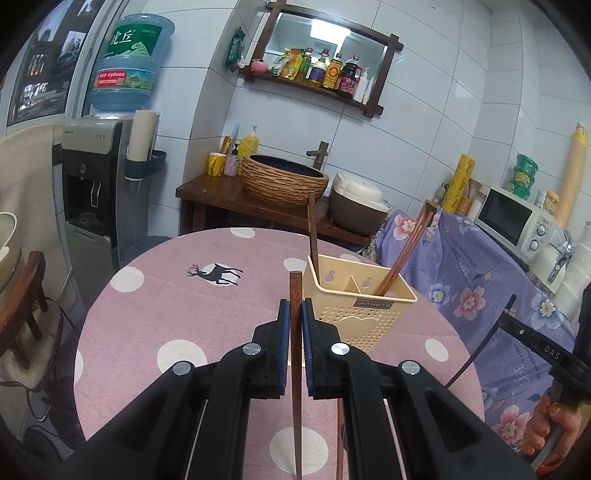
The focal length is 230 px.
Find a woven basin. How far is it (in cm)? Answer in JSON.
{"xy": [272, 179], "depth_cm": 79.0}
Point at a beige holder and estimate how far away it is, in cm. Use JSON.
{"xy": [345, 302], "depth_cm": 23.5}
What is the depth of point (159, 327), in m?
0.275
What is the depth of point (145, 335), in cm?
25.3
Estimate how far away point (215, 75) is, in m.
0.673
